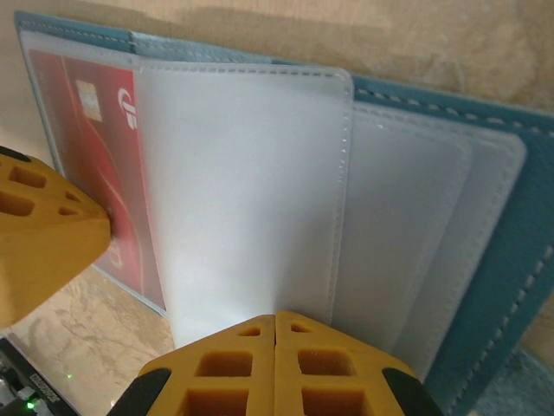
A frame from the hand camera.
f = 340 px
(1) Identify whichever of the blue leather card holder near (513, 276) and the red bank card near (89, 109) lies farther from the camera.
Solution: Probably the red bank card.
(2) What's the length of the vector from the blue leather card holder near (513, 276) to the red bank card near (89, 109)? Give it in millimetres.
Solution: 119 mm
